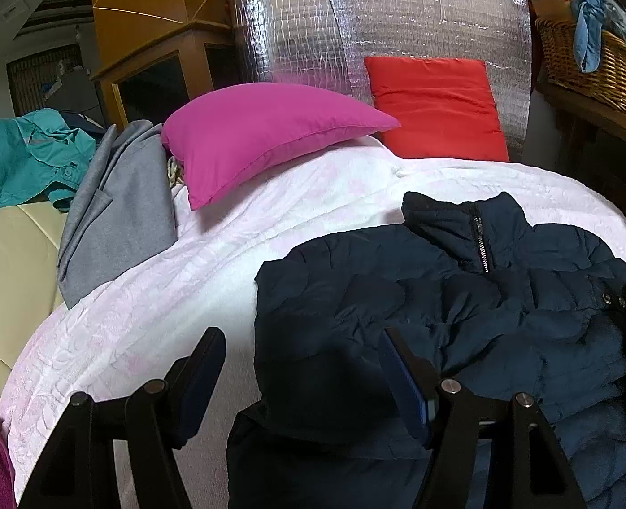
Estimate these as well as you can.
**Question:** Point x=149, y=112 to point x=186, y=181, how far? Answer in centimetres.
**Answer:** 62.5 cm.

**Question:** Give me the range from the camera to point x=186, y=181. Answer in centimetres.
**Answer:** 36.5 cm.

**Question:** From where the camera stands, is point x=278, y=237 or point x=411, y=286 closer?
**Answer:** Point x=411, y=286.

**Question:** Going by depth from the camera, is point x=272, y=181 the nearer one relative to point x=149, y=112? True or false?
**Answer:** True.

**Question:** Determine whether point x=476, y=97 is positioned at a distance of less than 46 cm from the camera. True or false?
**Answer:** False.

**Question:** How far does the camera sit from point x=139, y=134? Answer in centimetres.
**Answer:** 49.3 cm.

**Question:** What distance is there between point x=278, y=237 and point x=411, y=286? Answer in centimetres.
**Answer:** 19.9 cm.

